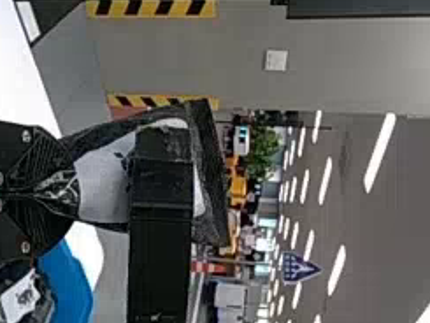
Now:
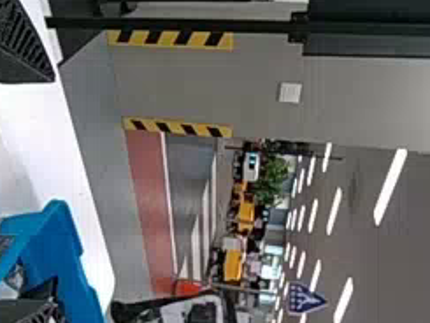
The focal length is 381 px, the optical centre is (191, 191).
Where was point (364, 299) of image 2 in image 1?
[356, 264]
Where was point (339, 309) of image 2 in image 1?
[333, 276]
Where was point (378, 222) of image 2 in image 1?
[368, 188]
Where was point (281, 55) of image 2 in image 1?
[266, 21]
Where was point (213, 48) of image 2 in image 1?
[195, 16]
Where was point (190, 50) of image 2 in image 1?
[172, 19]
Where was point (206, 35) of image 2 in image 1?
[187, 3]
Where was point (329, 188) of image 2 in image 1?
[319, 158]
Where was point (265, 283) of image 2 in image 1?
[260, 255]
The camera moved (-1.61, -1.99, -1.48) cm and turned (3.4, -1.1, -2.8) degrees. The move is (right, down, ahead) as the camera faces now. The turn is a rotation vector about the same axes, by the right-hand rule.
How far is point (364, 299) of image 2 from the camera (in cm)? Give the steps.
In image 1: (356, 264)
Lens distortion: small
Corrected for the turn = (356, 264) rotated by (-3.4, 1.1, 2.8) degrees = (363, 297)
Parallax in y = 297 - 299 = -2 px, too small to triangulate
Depth by eye ≈ 490.2 cm
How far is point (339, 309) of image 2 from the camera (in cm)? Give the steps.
In image 1: (333, 276)
Lens distortion: small
Corrected for the turn = (333, 276) rotated by (-3.4, 1.1, 2.8) degrees = (339, 308)
Parallax in y = 308 - 309 = -1 px, too small to triangulate
Depth by eye ≈ 568.3 cm
